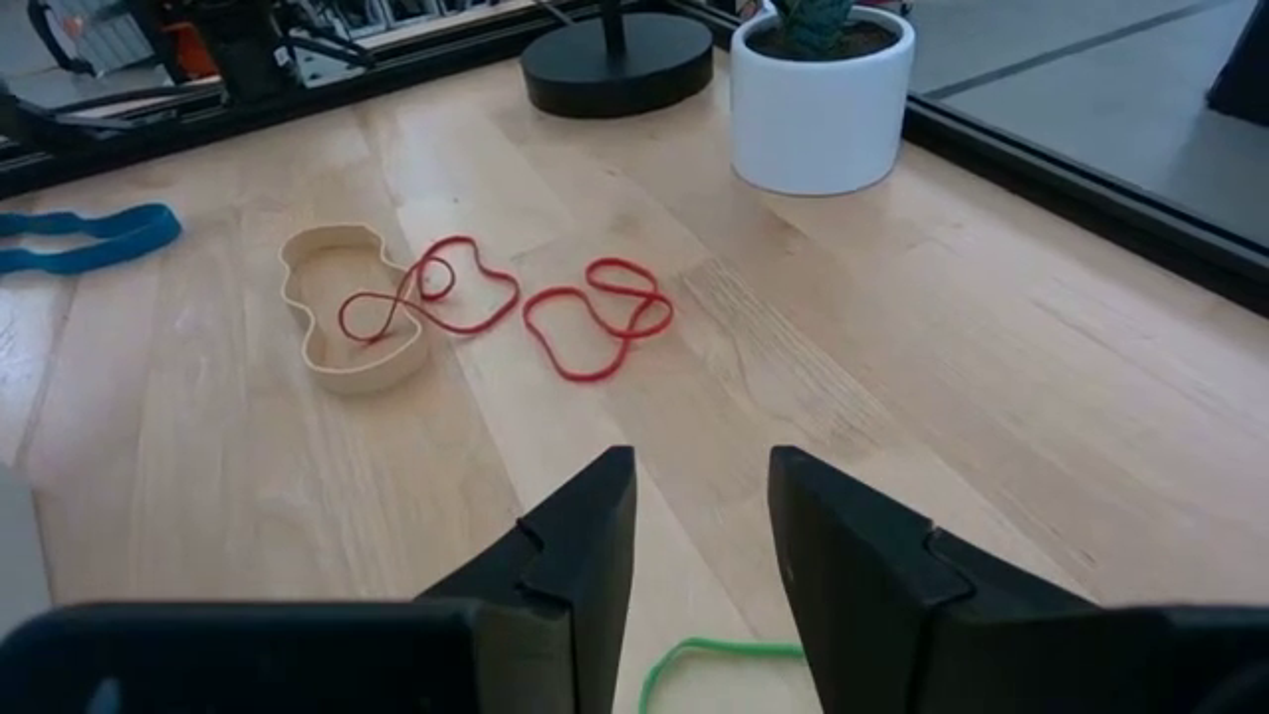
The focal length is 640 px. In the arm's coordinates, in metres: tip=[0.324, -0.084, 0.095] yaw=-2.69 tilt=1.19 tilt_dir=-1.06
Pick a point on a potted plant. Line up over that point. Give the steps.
Potted plant: pixel (821, 50)
Spot straight below the gripper: (724, 705)
Gap right in the image ≈ 0.084 m
Gap up in the image ≈ 0.298 m
Image right, in the arm's axes = (cos(yaw), sin(yaw)) = (cos(-2.69), sin(-2.69)) = (-0.900, -0.436)
Image up, in the arm's axes = (-sin(yaw), cos(yaw)) = (0.436, -0.900)
Move = gap right × image right + gap up × image up = 0.084 × (-0.900, -0.436) + 0.298 × (0.436, -0.900) = (0.054, -0.305) m
Target = tip + move = (0.324, -0.084) + (0.054, -0.305) = (0.378, -0.389) m
Distance to move = √(0.054² + (-0.305)²) = 0.310 m
Lined up already (within 0.02 m)? 0.310 ≥ 0.02, so no
